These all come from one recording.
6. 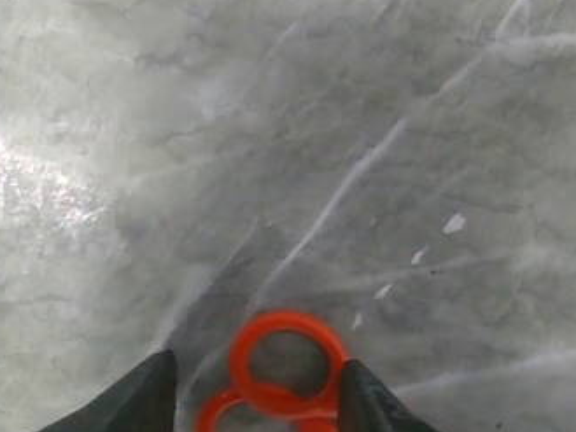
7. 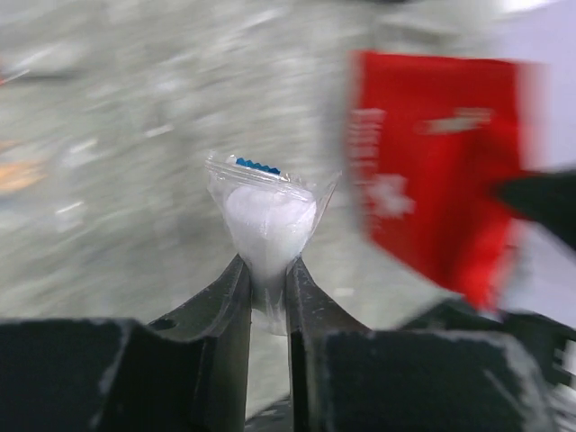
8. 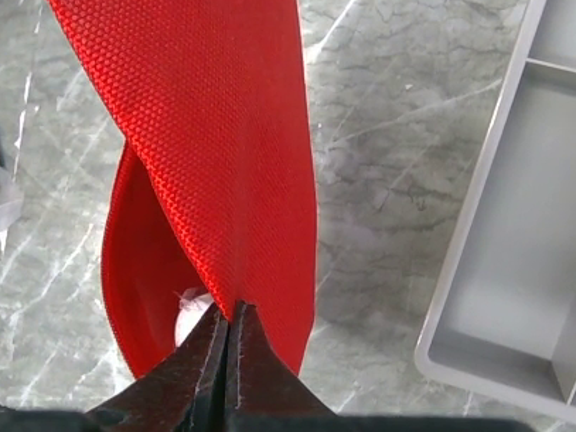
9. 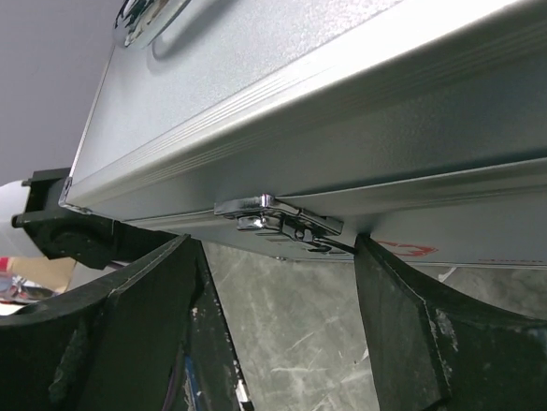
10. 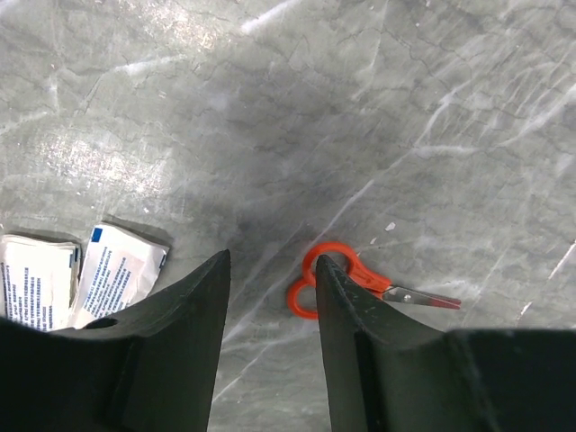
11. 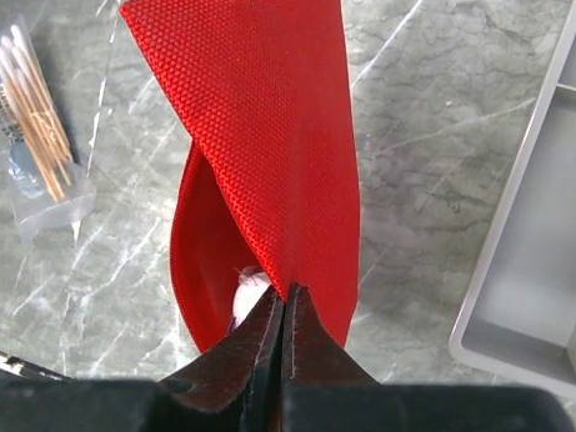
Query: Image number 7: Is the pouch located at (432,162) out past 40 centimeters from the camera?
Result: No.
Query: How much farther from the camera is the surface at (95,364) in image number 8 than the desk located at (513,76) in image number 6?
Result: 19.5 centimeters.
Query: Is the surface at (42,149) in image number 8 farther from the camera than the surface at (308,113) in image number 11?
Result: Yes.
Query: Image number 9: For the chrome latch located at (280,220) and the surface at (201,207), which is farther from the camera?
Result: The surface at (201,207).
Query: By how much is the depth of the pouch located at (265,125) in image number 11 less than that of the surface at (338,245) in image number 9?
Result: 2.1 centimeters.
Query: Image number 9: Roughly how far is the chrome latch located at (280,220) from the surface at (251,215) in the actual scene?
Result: 0.9 centimeters.
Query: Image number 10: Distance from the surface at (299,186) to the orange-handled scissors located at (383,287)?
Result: 6.6 centimeters.
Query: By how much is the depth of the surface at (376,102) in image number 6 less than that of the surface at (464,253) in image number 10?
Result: 3.7 centimeters.
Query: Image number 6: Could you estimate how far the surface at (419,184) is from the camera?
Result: 14.2 centimeters.
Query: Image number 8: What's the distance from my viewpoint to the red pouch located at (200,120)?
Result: 11.9 centimeters.
